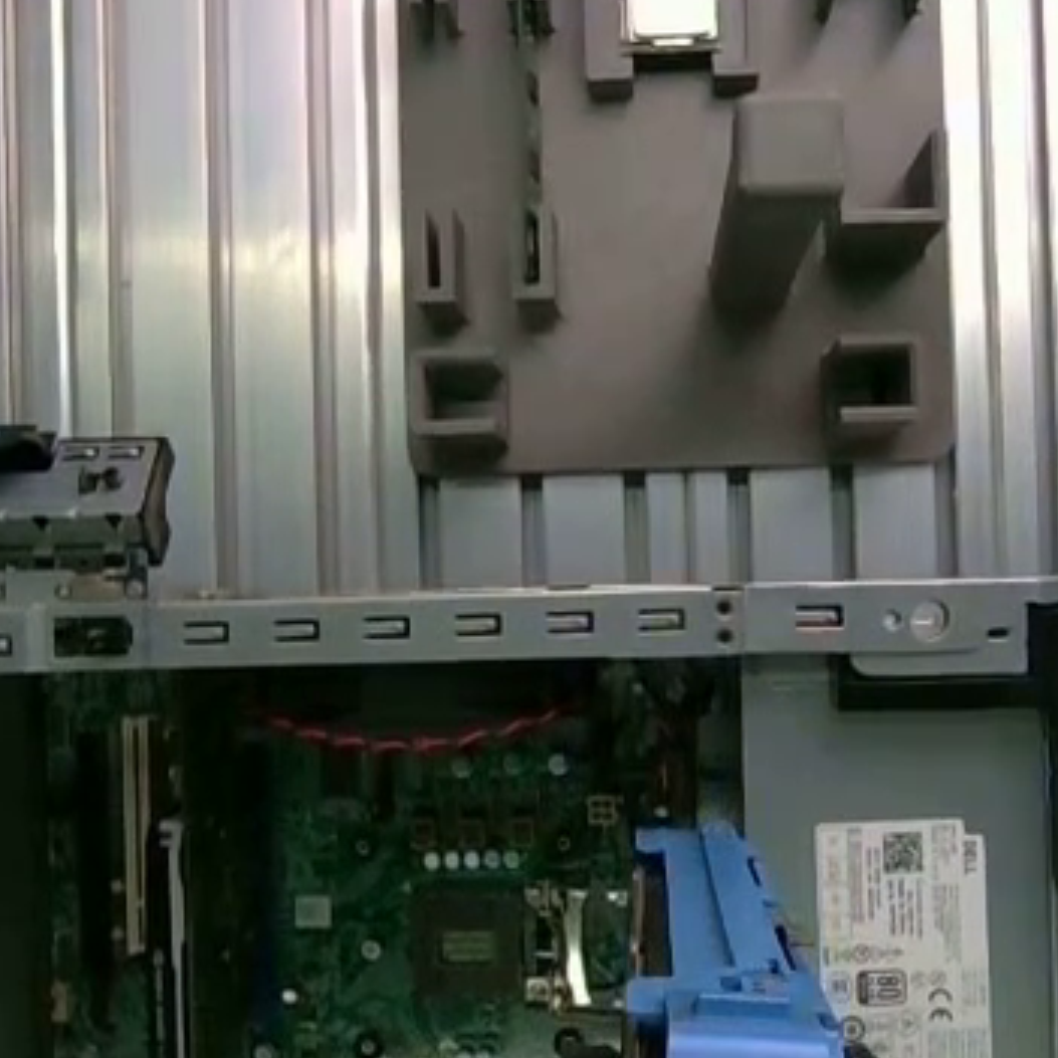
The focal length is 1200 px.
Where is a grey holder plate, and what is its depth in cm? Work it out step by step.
Position in the image: (634, 299)
Opposite edges: (404, 183), (940, 164)
Apparent size = sqrt((940 - 404)**2 + (183 - 164)**2) = 536 px
Real size ~ 19.9 cm
Depth = focal length * real size / apparent size = 1200 * 19.9 / 536 = 44.6 cm
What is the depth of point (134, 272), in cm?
45.6
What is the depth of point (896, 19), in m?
0.452
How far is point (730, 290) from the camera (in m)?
0.439
